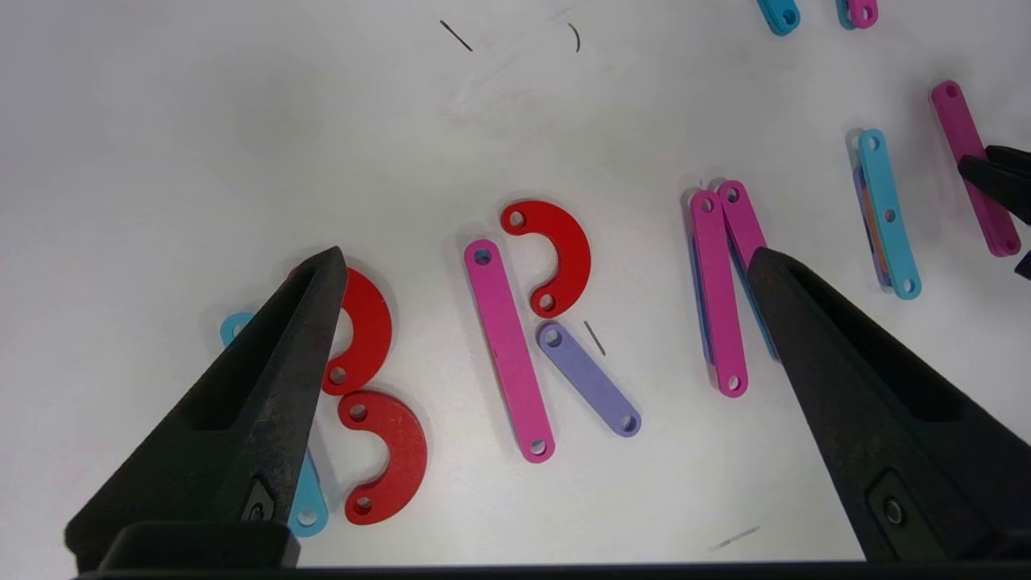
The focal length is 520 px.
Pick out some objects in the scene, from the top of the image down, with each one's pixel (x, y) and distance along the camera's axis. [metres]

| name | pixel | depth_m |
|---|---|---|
| light blue plastic strip | [873, 150] | 0.355 |
| magenta plastic strip | [707, 214] | 0.318 |
| magenta plastic strip | [743, 225] | 0.324 |
| magenta plastic strip | [999, 231] | 0.366 |
| magenta plastic strip | [493, 296] | 0.288 |
| red curved plastic piece | [550, 300] | 0.306 |
| red curved plastic piece | [369, 312] | 0.275 |
| purple plastic strip | [555, 341] | 0.306 |
| red curved plastic piece | [382, 415] | 0.277 |
| light blue plastic strip | [308, 515] | 0.268 |

